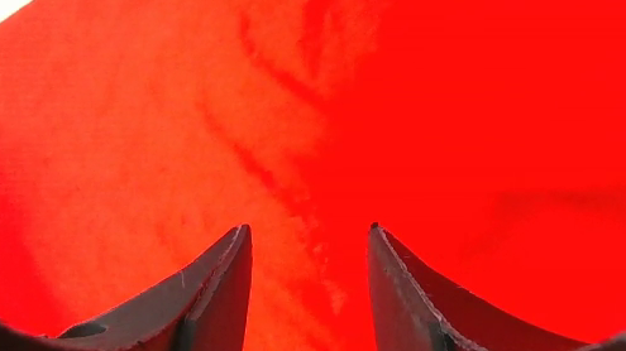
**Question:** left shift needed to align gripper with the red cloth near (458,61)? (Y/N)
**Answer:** N.

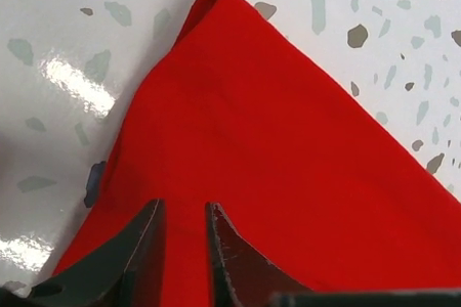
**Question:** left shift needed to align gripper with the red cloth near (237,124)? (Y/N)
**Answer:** N.

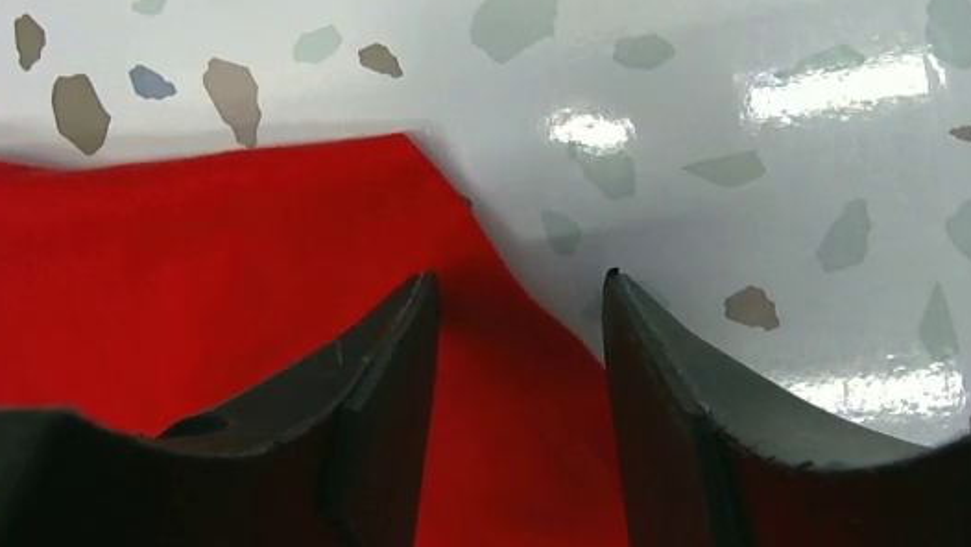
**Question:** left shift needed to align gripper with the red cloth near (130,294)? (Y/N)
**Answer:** Y.

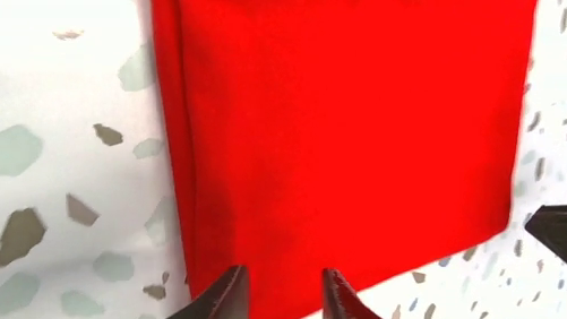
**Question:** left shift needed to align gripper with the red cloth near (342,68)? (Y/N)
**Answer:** N.

